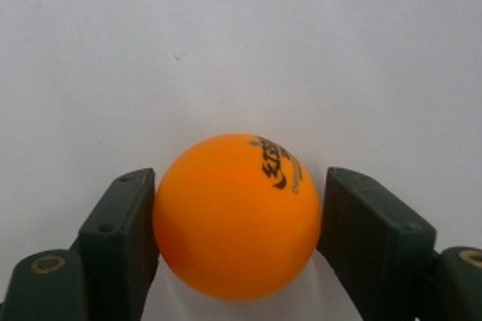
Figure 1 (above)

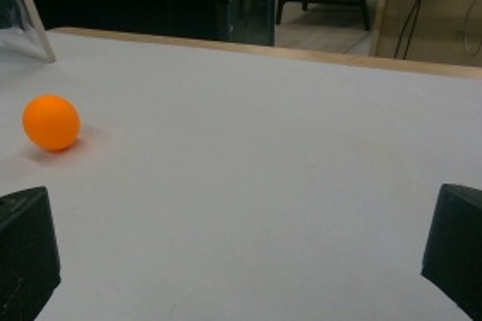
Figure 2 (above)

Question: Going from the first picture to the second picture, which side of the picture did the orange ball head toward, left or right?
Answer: Left.

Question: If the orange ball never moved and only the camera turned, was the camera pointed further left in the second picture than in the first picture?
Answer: No.

